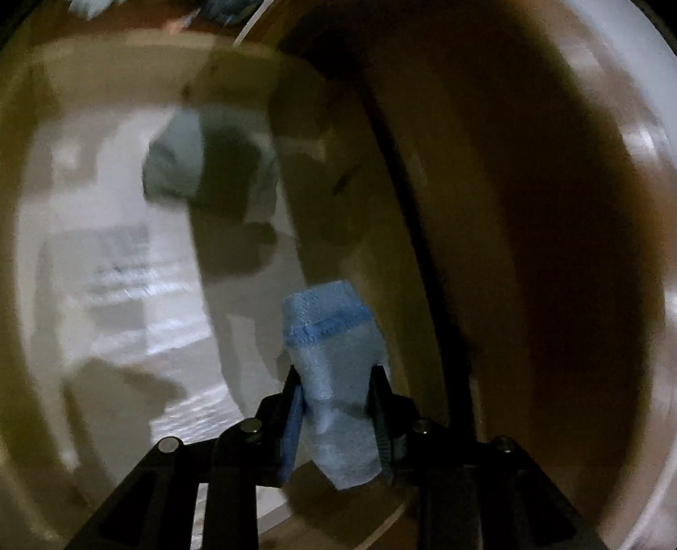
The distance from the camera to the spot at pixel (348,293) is 11.7 centimetres.
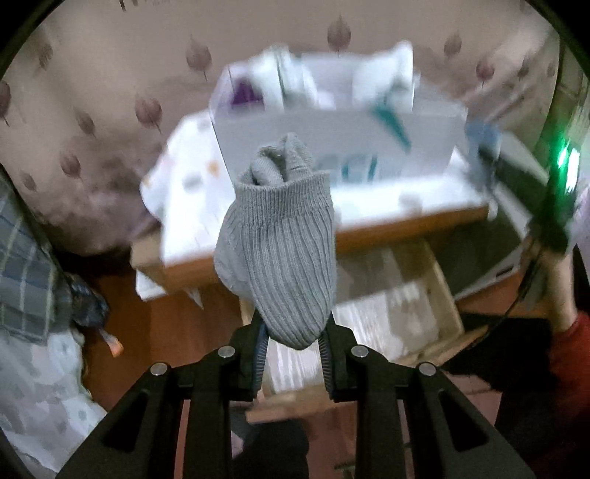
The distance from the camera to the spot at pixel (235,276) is 10.3 centimetres.
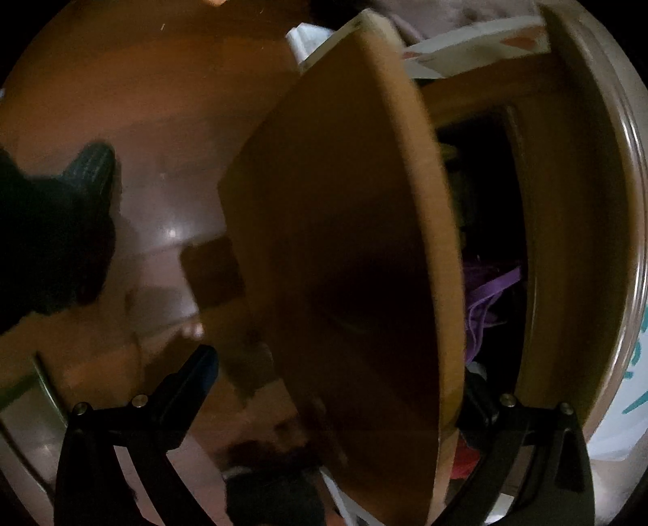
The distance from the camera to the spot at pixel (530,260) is 12.9 centimetres.
